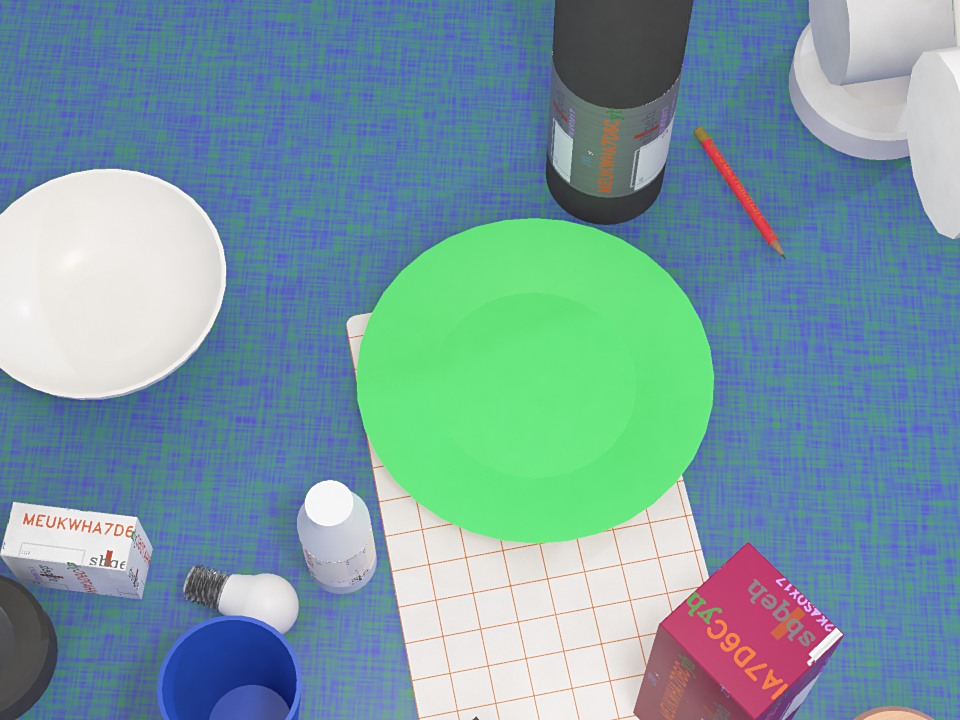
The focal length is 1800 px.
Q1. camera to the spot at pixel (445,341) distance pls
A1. 4.2 ft

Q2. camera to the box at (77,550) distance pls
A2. 3.8 ft

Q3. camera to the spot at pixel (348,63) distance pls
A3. 4.6 ft

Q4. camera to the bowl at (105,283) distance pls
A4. 4.3 ft

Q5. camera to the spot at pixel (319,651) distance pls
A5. 3.9 ft

